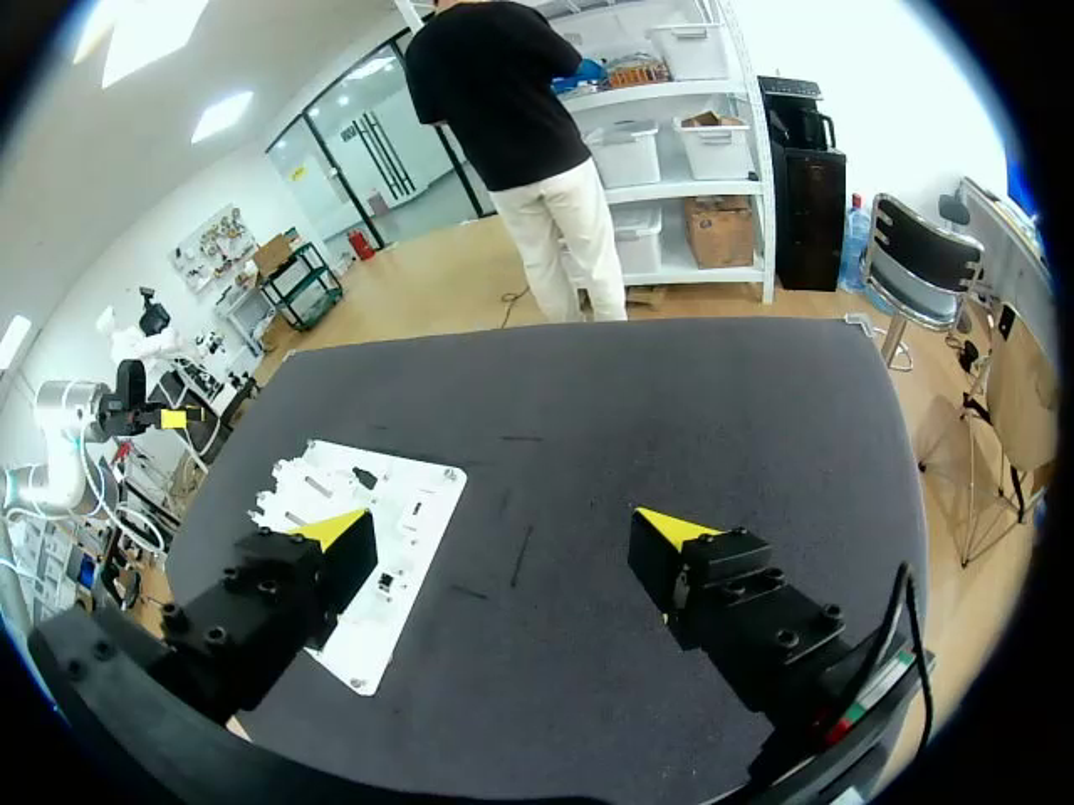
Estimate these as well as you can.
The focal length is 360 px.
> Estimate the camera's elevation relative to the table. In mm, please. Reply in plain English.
The camera is at 281 millimetres.
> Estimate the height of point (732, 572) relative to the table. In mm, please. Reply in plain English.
It's 191 millimetres up.
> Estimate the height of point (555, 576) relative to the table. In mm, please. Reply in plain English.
Its height is 0 millimetres.
